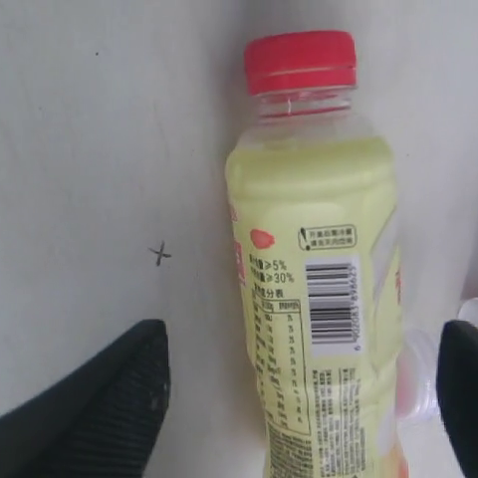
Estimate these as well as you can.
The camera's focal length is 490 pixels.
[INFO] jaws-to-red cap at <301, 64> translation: 0.1 cm to the left, 6.5 cm up, 6.8 cm forward
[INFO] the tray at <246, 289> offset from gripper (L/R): not in view
